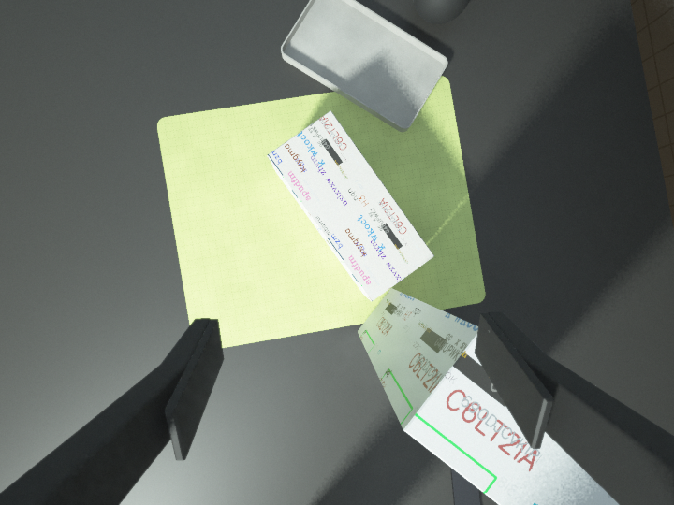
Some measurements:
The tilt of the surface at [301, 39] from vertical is 90 degrees.
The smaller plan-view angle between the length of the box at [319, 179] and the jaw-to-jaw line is 55 degrees.
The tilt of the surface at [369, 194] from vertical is 90 degrees.
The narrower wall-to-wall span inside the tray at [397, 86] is 9.6 cm.
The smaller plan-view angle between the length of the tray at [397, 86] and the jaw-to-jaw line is 32 degrees.
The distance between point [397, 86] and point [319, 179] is 17.4 cm.
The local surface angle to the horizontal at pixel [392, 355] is 90 degrees.
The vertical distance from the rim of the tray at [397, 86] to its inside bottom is 1.1 cm.
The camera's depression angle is 88 degrees.
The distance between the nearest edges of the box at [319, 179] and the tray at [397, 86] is 4.8 cm.
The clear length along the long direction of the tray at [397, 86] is 17.3 cm.
